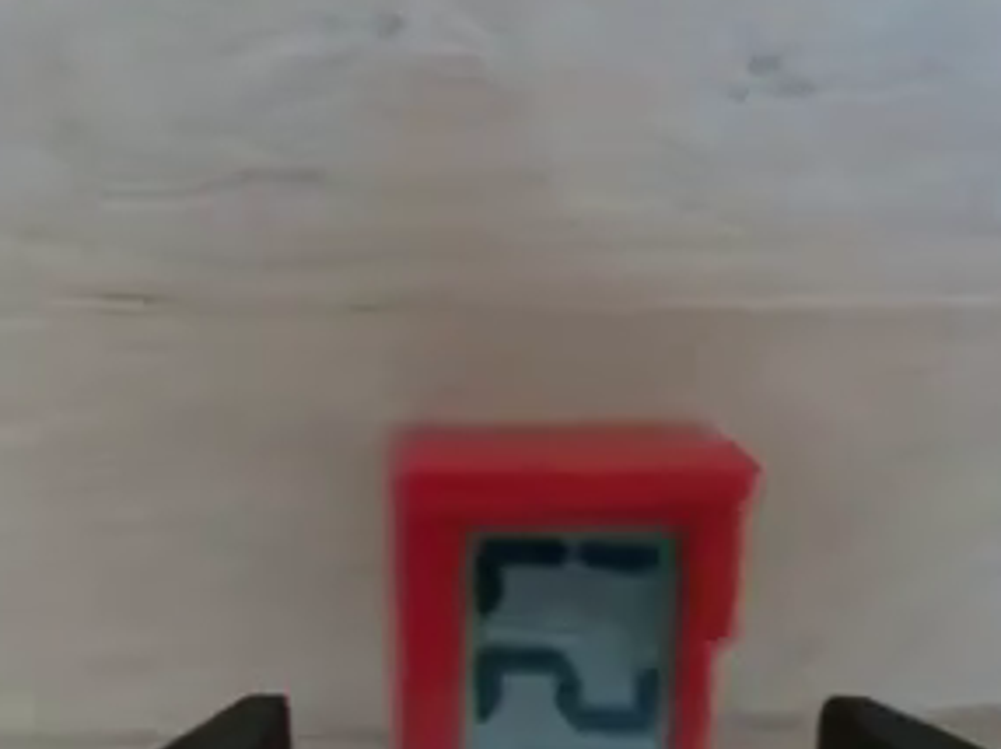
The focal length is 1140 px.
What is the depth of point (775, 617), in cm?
12.9
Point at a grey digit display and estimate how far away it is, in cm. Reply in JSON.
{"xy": [572, 589], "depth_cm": 11.1}
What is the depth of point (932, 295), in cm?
11.8
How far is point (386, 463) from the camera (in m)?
0.122
